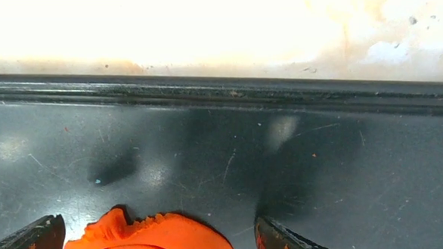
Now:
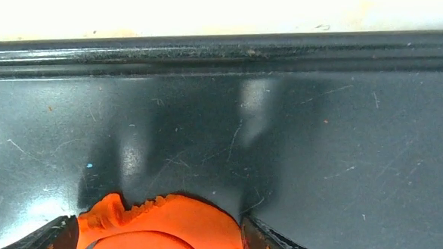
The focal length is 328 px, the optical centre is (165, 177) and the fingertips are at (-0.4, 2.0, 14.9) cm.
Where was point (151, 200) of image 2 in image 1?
[151, 217]
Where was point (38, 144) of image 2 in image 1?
[54, 160]
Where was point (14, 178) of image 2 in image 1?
[32, 188]
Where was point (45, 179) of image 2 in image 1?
[59, 191]
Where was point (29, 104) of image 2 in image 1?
[48, 125]
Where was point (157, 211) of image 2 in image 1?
[156, 227]
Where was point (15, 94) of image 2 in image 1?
[37, 116]
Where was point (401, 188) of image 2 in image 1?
[390, 223]
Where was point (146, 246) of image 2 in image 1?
out of view
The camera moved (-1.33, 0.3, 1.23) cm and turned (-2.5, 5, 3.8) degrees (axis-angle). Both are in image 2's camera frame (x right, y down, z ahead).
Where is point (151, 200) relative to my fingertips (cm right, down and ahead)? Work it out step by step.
Same point in image 1: (151, 217)
Lens distortion: small
Corrected for the turn = (151, 217) rotated by (2.5, -5, -3.8) degrees = (125, 205)
Disparity in x = 125 - 151 = -26 px
Pixels from centre = 125 - 165 = -40 px
Depth = (focal length × move right - pixels from centre × move ahead) / disparity = (328 × (-1.33) - (-40) × 1.23) / (-26) = (-436.24 - (-49.2)) / (-26) = -387.04 / (-26) = 14.9 cm
Right of the camera = (x - centre x) × depth / focal length = (151 - 165) × 14.9 / 328 = -0.6 cm
Down from the camera = (y - centre y) × depth / focal length = (200 - 177) × 14.9 / 328 = 1.0 cm
From the fingertips = (right, down, depth) - fingertips = (-0.6, 1.0, 14.9) - (-0.4, 2.0, 14.9) = (-0.2, -1.0, 0.0) cm
Between the fingers? maybe
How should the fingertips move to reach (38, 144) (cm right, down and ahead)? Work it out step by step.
Same point in image 1: (54, 160)
Lens distortion: small
Corrected for the turn = (54, 160) rotated by (2.5, -5, -3.8) degrees = (19, 153)
Disparity in x = 19 - 38 = -19 px
Pixels from centre = 19 - 165 = -146 px
Depth = (focal length × move right - pixels from centre × move ahead) / disparity = (328 × (-1.33) - (-146) × 1.23) / (-19) = (-436.24 - (-179.58)) / (-19) = -256.66 / (-19) = 13.5 cm
Right of the camera = (x - centre x) × depth / focal length = (38 - 165) × 13.5 / 328 = -5.2 cm
Down from the camera = (y - centre y) × depth / focal length = (144 - 177) × 13.5 / 328 = -1.4 cm
From the fingertips = (right, down, depth) - fingertips = (-5.2, -1.4, 13.5) - (-0.4, 2.0, 14.9) = (-4.8, -3.4, -1.4) cm
Between the fingers? no
